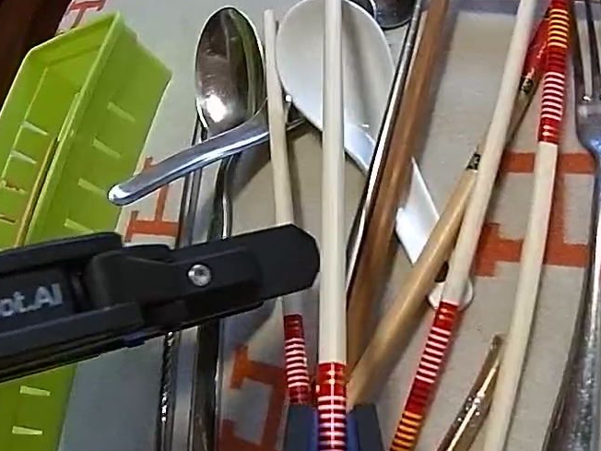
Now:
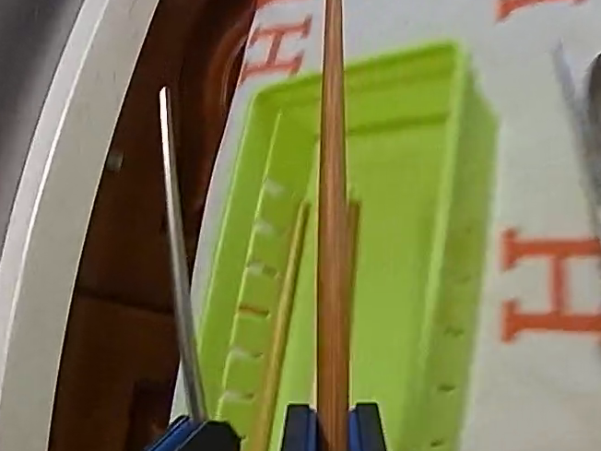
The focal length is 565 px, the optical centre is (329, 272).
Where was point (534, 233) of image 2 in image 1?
[160, 159]
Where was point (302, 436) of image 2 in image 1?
on the gripper
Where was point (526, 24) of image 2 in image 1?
out of view
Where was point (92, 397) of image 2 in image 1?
out of view
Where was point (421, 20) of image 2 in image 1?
out of view
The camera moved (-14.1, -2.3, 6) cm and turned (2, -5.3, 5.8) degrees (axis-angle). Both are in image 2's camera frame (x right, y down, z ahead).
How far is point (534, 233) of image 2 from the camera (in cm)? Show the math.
Match in image 1: (160, 159)
Lens distortion: too large to triangulate
Depth by eye ≈ 20.9 cm
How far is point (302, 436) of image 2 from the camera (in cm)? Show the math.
Match in image 1: it moves with the camera, so can't triangulate
Depth by eye ≈ 10.6 cm
